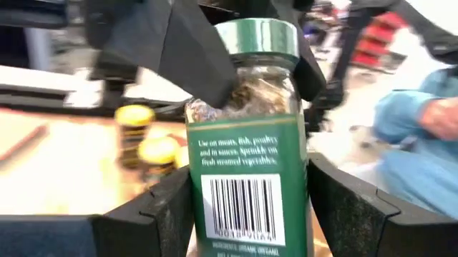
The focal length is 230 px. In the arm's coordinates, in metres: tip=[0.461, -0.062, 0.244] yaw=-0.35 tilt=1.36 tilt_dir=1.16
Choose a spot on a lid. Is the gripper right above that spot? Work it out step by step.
Lid: at (259, 37)
Going straight down, the gripper lands at: (252, 170)
Gap right in the picture ≈ -0.016 m, after correcting for the viewing angle (in raw pixels, the point is right of the landing spot)
Gap up in the picture ≈ 0.001 m
Picture right, in the arm's axes = (cos(yaw), sin(yaw)) = (cos(-0.35), sin(-0.35)) = (0.939, -0.343)
Picture up, in the arm's axes = (-sin(yaw), cos(yaw)) = (0.343, 0.939)
Move = gap right × picture right + gap up × picture up = -0.016 × (0.939, -0.343) + 0.001 × (0.343, 0.939) = (-0.015, 0.006) m
Goal = tip + move = (0.461, -0.062) + (-0.015, 0.006) = (0.446, -0.056) m
Length of the move = √((-0.015)² + 0.006²) = 0.016 m
Lined up (within 0.02 m)? 0.016 < 0.02, so yes
